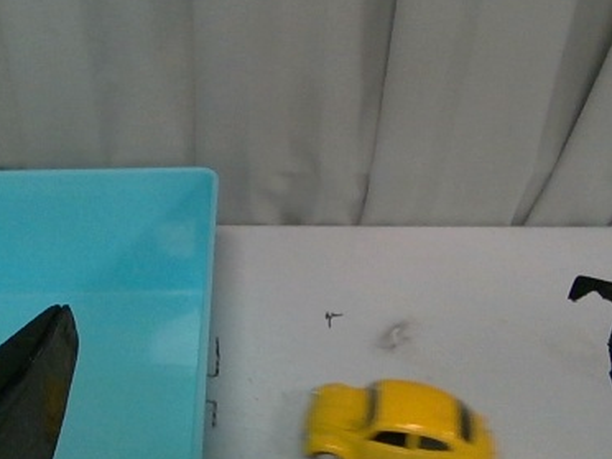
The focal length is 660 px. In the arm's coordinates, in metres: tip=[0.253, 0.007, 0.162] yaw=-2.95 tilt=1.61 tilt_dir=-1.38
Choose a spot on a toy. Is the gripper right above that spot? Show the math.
Toy: at (400, 433)
Spot straight below the gripper: below the picture
Error right in the picture ≈ 0.065 m
Error up in the picture ≈ 0.167 m
Picture right, in the arm's axes = (cos(yaw), sin(yaw)) = (cos(-2.95), sin(-2.95)) = (-0.982, -0.190)
Picture up, in the arm's axes = (-sin(yaw), cos(yaw)) = (0.190, -0.982)
Move = error right × picture right + error up × picture up = 0.065 × (-0.982, -0.190) + 0.167 × (0.190, -0.982) = (-0.032, -0.176) m
New position = tip + move = (0.253, 0.007) + (-0.032, -0.176) = (0.221, -0.169) m
Length of the move = √((-0.032)² + (-0.176)²) = 0.179 m
Lined up (within 0.02 m)? 0.179 ≥ 0.02, so no
